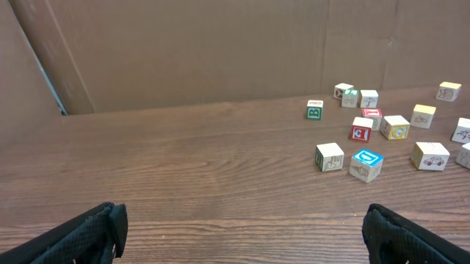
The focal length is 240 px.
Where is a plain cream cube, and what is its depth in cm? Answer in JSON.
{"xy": [369, 95], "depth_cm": 49.6}
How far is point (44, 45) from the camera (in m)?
0.627
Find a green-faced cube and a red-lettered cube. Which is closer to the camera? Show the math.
Green-faced cube: pixel (316, 103), depth ≈ 48.9 cm
Red-lettered cube: pixel (361, 130), depth ≈ 40.3 cm
Compare the depths: 40.3 < 48.9
Answer: red-lettered cube
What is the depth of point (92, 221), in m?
0.081
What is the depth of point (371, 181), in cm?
32.7
